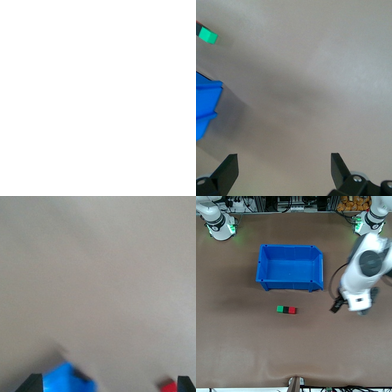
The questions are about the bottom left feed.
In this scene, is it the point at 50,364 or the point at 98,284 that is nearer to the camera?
the point at 98,284

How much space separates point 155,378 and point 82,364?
5.60 inches

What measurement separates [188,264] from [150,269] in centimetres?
6.4

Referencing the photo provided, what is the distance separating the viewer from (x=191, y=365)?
41.4 centimetres

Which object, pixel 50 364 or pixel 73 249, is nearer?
pixel 73 249

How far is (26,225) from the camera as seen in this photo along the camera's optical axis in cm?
38.9

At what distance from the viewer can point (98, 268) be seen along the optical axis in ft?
1.279

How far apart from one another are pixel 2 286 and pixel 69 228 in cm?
15.5

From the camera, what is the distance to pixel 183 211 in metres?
0.357

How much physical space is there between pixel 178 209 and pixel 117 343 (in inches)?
9.84

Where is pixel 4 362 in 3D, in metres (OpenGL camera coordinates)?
(-0.177, -0.130, -0.450)

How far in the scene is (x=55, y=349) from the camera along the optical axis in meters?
0.435

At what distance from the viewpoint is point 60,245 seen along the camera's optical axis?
388 mm

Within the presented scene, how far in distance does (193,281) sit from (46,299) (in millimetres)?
259

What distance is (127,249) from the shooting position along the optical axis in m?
0.379

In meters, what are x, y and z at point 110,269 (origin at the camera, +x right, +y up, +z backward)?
(0.022, 0.042, -0.388)

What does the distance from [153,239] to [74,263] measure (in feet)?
0.451

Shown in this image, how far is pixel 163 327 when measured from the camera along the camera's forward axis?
0.402 meters

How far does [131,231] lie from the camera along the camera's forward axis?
0.372 meters

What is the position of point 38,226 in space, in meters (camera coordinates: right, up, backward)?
(-0.095, 0.109, -0.387)
